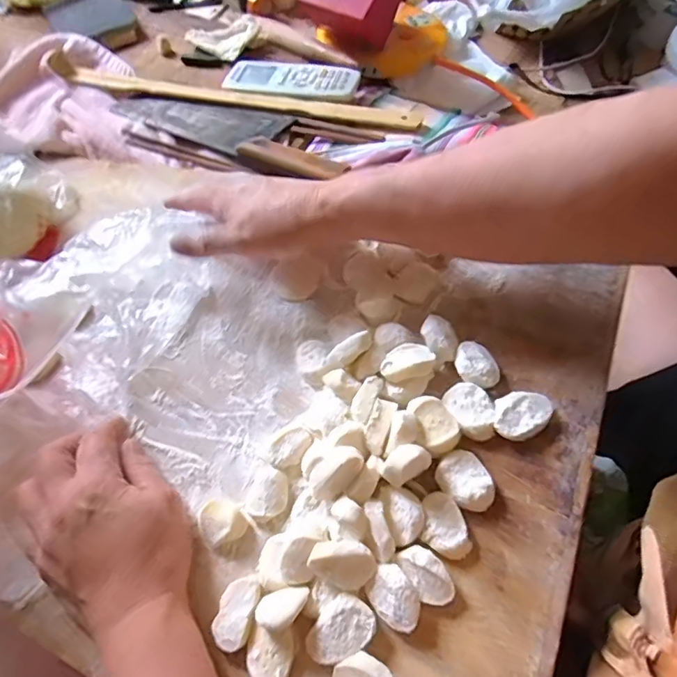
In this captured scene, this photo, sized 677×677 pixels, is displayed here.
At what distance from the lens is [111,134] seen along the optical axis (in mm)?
578

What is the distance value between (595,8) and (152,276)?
2.073 feet

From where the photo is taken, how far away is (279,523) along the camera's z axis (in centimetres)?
32.0

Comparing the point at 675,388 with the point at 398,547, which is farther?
the point at 675,388

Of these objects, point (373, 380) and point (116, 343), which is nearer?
point (373, 380)

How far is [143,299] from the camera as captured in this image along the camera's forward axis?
0.429 meters

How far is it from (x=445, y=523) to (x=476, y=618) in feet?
0.156

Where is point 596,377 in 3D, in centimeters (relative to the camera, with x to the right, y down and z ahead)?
(15.6, 2.4, 31.8)

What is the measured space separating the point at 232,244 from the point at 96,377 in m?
0.159

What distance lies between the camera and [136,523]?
0.976 ft

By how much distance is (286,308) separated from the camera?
395 mm

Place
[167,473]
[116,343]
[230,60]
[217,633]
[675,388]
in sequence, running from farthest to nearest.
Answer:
[230,60]
[675,388]
[116,343]
[167,473]
[217,633]

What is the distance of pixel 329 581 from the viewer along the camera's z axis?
28.1 centimetres

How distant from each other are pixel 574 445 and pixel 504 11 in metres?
0.501

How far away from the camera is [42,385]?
41.7 centimetres

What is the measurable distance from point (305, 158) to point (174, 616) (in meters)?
0.403

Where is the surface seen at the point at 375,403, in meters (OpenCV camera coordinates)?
(0.022, 0.038, 0.311)

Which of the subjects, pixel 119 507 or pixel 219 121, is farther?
pixel 219 121

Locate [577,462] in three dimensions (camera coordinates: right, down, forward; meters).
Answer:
(0.133, 0.069, 0.294)

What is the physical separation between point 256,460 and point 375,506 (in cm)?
9.1

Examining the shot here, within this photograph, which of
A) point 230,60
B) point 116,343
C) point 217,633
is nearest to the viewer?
point 217,633

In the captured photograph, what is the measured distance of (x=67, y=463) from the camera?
1.074ft

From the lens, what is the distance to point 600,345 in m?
0.329
